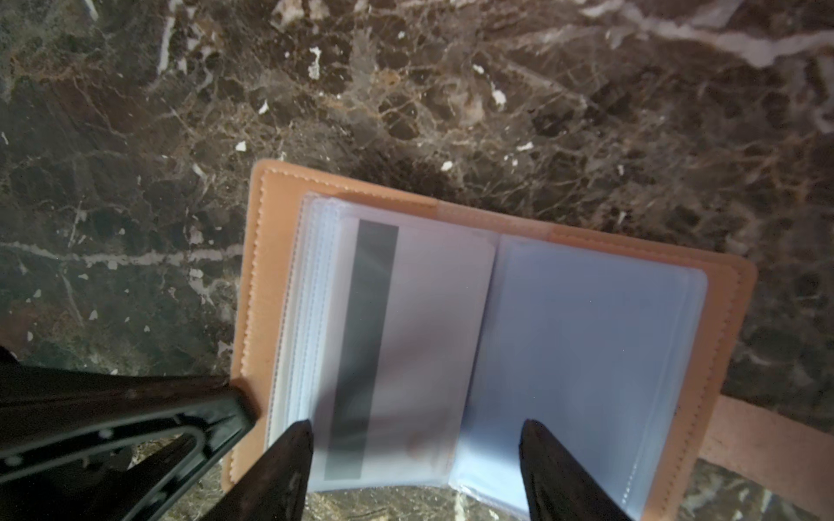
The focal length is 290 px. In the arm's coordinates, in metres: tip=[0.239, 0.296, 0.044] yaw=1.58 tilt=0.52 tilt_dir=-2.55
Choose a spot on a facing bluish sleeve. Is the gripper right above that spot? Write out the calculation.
Facing bluish sleeve: pixel (587, 338)
Spot straight below the gripper: (420, 418)
Error right in the picture ≈ 0.054 m
Error up in the picture ≈ 0.030 m
Picture right, in the arm's axes = (cos(yaw), sin(yaw)) = (cos(1.58), sin(1.58)) = (-0.009, 1.000)
Picture up, in the arm's axes = (-sin(yaw), cos(yaw)) = (-1.000, -0.009)
Move = error right × picture right + error up × picture up = 0.054 × (-0.009, 1.000) + 0.030 × (-1.000, -0.009) = (-0.030, 0.054) m
Target = tip + move = (0.239, 0.296) + (-0.030, 0.054) = (0.209, 0.350) m
Distance to move = √((-0.030)² + 0.054²) = 0.062 m
Lined up (within 0.02 m)? 0.062 ≥ 0.02, so no
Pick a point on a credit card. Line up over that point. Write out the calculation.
Credit card: pixel (419, 325)
Spot straight below the gripper: (420, 418)
Error right in the picture ≈ 0.000 m
Error up in the picture ≈ 0.032 m
Picture right, in the arm's axes = (cos(yaw), sin(yaw)) = (cos(1.58), sin(1.58)) = (-0.009, 1.000)
Picture up, in the arm's axes = (-sin(yaw), cos(yaw)) = (-1.000, -0.009)
Move = error right × picture right + error up × picture up = 0.000 × (-0.009, 1.000) + 0.032 × (-1.000, -0.009) = (-0.032, 0.000) m
Target = tip + move = (0.239, 0.296) + (-0.032, 0.000) = (0.207, 0.296) m
Distance to move = √((-0.032)² + 0.000²) = 0.032 m
Lined up to begin with (within 0.02 m)? 0.032 ≥ 0.02, so no
